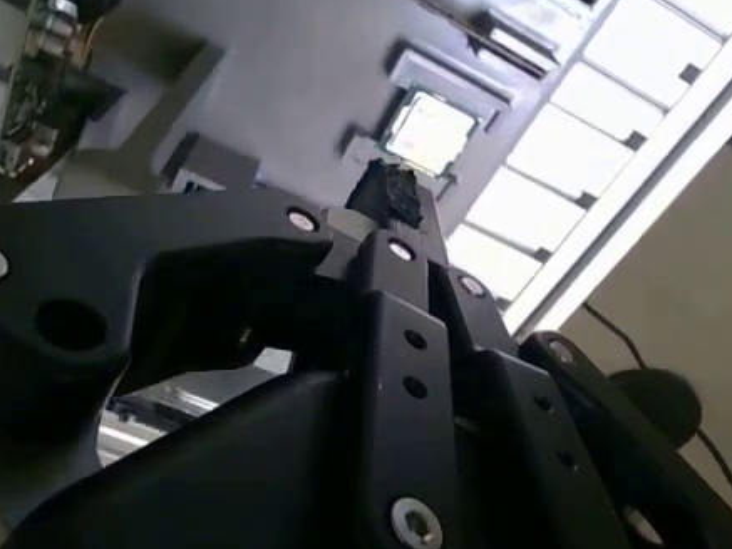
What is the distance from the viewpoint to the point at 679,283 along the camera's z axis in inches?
55.04

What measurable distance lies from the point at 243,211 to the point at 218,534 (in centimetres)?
5.2

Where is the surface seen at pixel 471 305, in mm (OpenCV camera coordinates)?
(19, 5, 119)

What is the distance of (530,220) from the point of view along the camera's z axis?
356 mm

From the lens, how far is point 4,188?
0.240 meters

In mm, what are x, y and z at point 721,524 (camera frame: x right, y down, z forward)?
(47, 33, 89)

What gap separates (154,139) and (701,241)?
1349 mm

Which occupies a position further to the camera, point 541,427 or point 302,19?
point 302,19

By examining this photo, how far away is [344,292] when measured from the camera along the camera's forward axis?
109mm

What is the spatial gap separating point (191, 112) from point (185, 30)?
0.044 m

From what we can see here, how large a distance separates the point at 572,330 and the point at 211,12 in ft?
4.310

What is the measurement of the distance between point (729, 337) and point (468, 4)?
145.8cm

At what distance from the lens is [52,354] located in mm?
65

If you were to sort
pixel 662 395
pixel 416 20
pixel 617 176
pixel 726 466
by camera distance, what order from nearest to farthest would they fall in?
pixel 416 20 < pixel 617 176 < pixel 662 395 < pixel 726 466

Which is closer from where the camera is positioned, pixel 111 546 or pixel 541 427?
pixel 111 546

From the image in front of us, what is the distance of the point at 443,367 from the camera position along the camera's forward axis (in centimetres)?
9.1

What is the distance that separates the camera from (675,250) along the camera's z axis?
1348mm

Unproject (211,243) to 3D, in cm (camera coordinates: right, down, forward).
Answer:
(-2.1, -0.4, 9.1)

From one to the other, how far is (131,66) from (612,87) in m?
0.228

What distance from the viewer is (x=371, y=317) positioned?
3.70 inches

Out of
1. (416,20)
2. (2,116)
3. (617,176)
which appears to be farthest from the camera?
(617,176)

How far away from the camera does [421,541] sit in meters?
0.063

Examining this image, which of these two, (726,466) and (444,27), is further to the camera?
(726,466)
